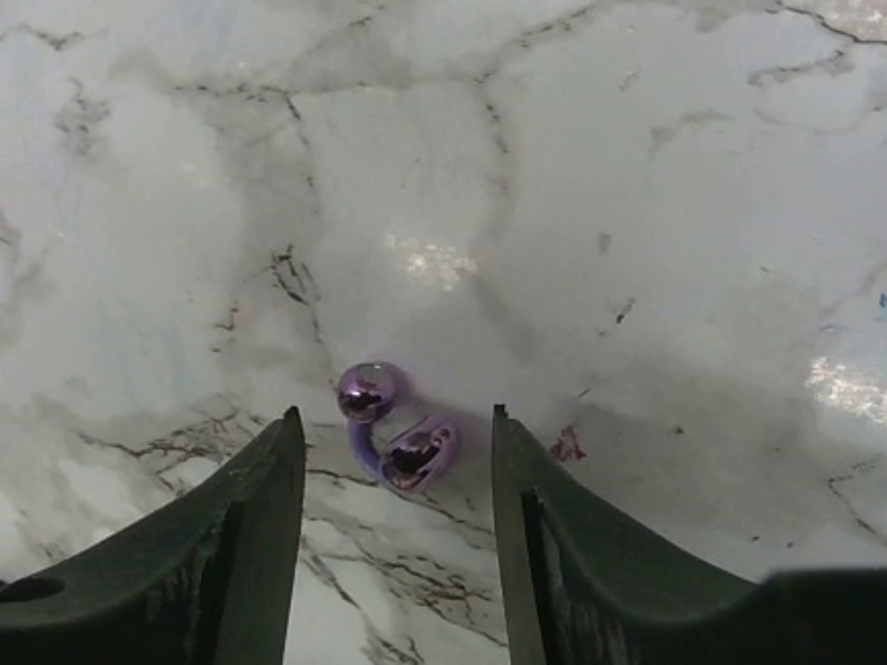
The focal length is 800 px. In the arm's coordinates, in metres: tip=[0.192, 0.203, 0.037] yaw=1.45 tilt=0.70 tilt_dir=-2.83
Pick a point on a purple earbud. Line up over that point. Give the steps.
Purple earbud: at (420, 452)
Going straight down, the gripper lands at: (436, 402)
Gap right in the picture ≈ 0.000 m
Gap up in the picture ≈ -0.007 m
Picture right, in the arm's axes = (cos(yaw), sin(yaw)) = (cos(1.45), sin(1.45)) = (0.121, 0.993)
Picture up, in the arm's axes = (-sin(yaw), cos(yaw)) = (-0.993, 0.121)
Move = gap right · picture right + gap up · picture up = 0.000 · (0.121, 0.993) + (-0.007) · (-0.993, 0.121) = (0.007, -0.001) m
Target = tip + move = (0.192, 0.203) + (0.007, -0.001) = (0.199, 0.202) m
Length of the move = √(0.007² + (-0.001)²) = 0.007 m
Already lined up (within 0.02 m)? 0.007 < 0.02, so yes
